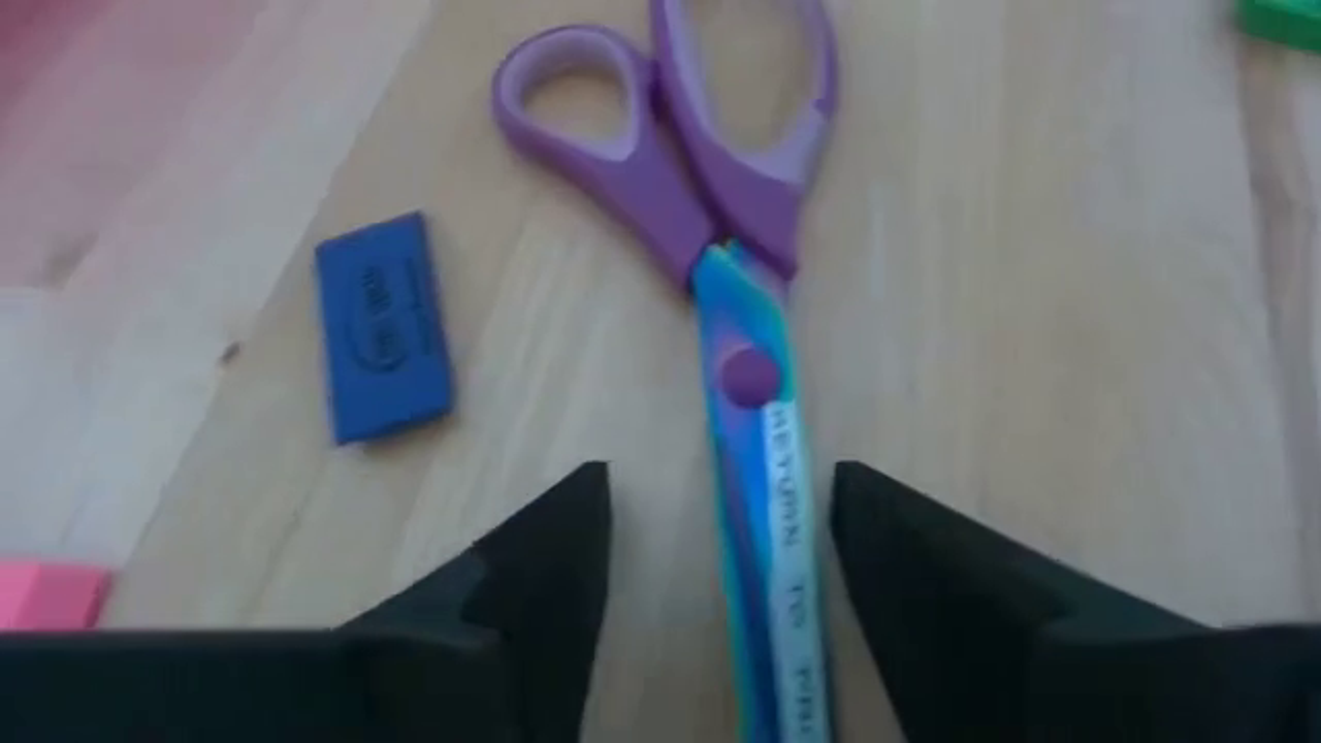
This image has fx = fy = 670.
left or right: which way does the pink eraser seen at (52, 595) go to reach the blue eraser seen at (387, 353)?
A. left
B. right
B.
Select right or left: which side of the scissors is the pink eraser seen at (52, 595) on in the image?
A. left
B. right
A.
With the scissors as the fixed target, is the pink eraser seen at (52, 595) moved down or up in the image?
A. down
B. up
B.
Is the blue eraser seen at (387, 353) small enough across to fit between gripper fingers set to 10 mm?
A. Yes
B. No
B.
